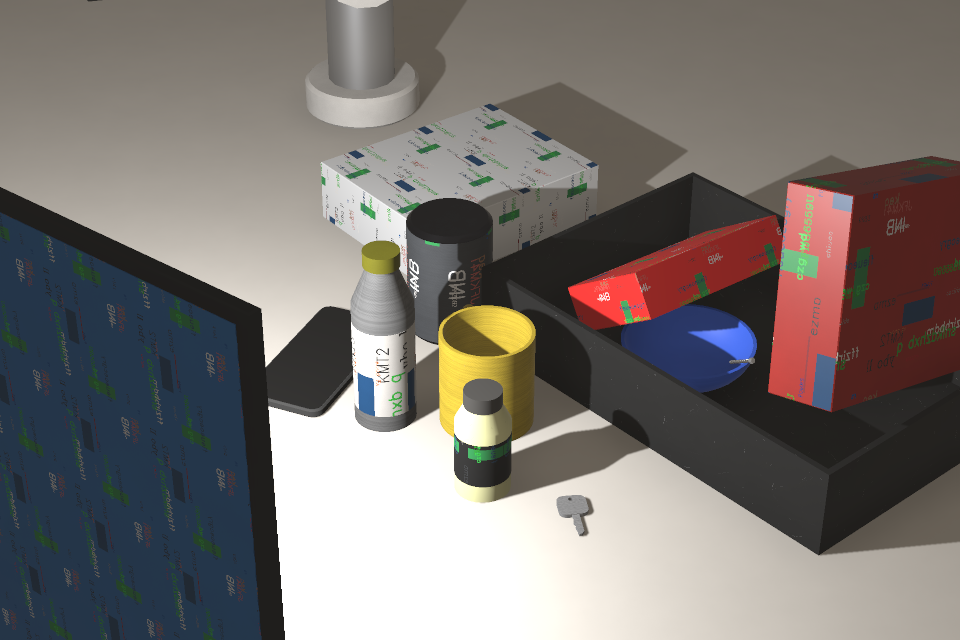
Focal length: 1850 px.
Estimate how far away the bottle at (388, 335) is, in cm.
146.2
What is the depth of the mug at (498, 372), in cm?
146.1
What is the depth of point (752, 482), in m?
1.40
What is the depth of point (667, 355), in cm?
158.3
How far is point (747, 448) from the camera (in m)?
1.39
